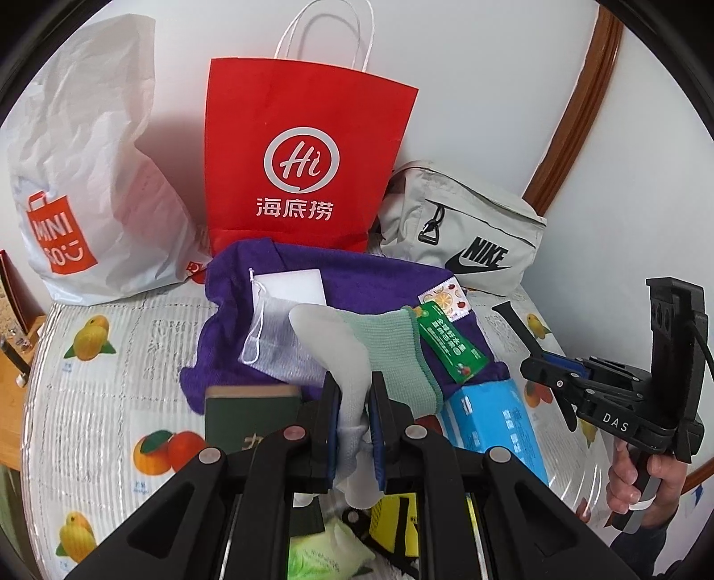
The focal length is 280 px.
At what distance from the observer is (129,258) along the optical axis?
21.6 centimetres

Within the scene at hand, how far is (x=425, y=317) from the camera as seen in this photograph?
37.1 cm

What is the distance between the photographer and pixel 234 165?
25.5cm

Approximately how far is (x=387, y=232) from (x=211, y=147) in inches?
11.69

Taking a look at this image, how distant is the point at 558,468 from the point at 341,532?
33.4 cm

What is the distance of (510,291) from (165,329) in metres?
0.585

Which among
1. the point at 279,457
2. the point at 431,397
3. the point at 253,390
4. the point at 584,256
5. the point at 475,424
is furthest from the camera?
the point at 584,256

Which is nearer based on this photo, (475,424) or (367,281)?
(475,424)

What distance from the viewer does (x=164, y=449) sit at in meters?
0.188

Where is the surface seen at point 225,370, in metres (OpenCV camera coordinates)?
(-0.117, 0.056, 0.230)

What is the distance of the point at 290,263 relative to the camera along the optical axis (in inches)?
14.15

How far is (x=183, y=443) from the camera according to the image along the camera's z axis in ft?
0.650

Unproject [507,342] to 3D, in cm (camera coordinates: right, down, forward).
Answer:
(26.1, 5.4, 40.8)

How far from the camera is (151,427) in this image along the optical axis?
195 millimetres

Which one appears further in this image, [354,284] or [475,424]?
[354,284]

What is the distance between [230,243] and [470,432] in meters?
0.368

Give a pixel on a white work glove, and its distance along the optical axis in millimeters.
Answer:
[357,357], 110 millimeters

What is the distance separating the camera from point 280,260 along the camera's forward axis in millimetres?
343
